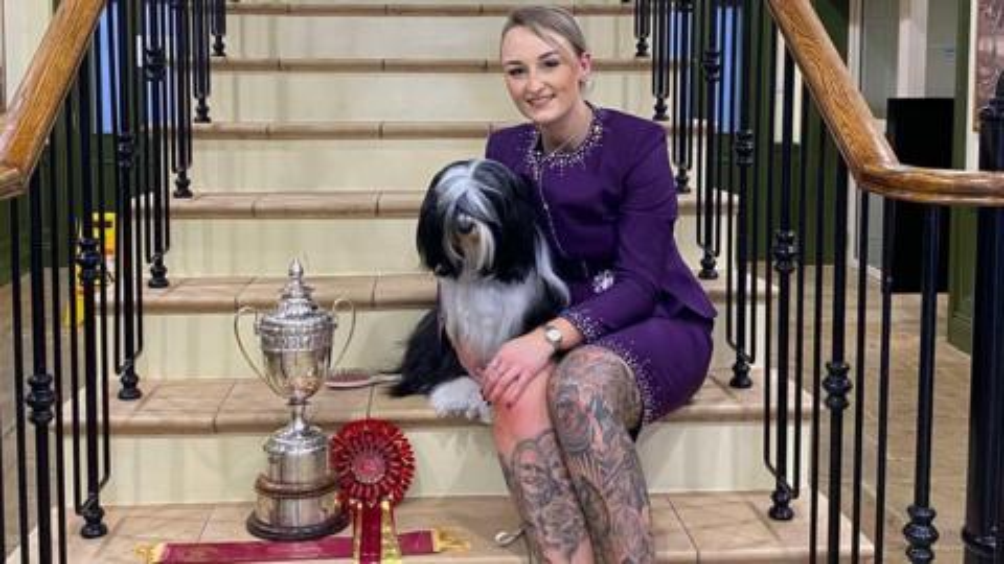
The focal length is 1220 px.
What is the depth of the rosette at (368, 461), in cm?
229.9
